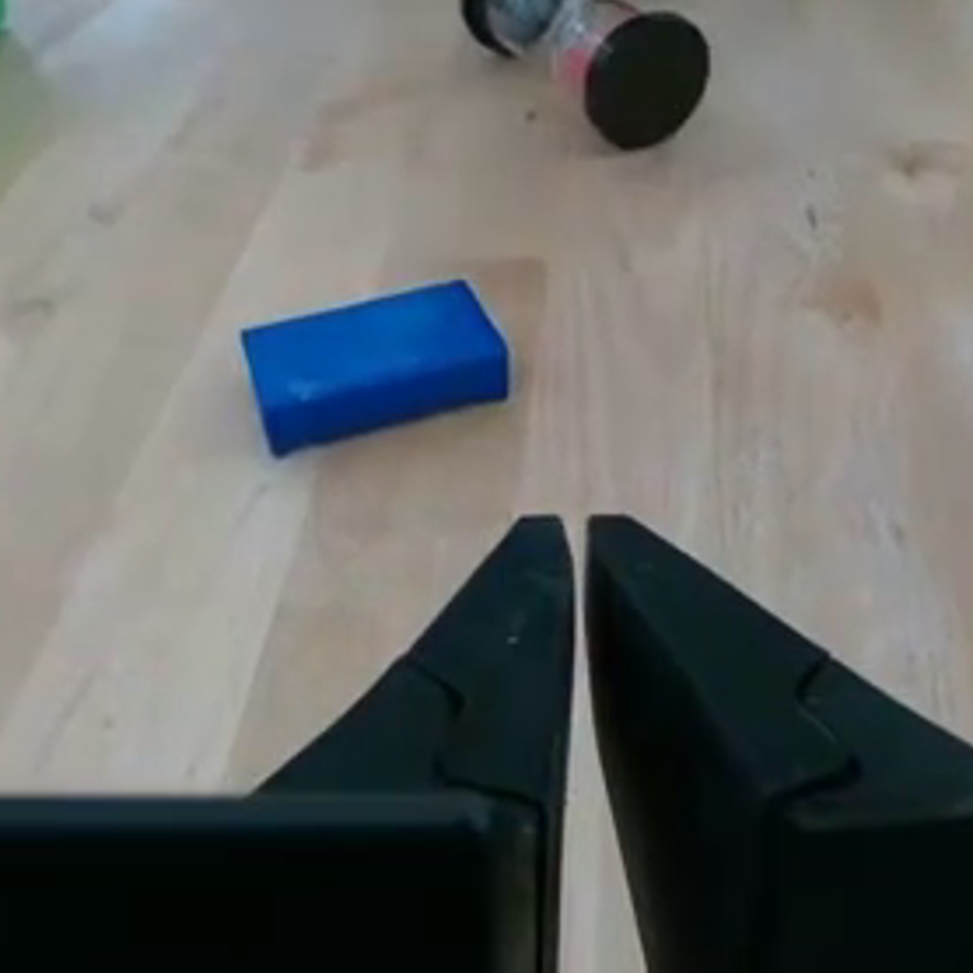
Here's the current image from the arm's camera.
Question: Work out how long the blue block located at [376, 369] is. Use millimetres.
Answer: 62

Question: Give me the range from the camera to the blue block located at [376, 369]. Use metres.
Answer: 0.276

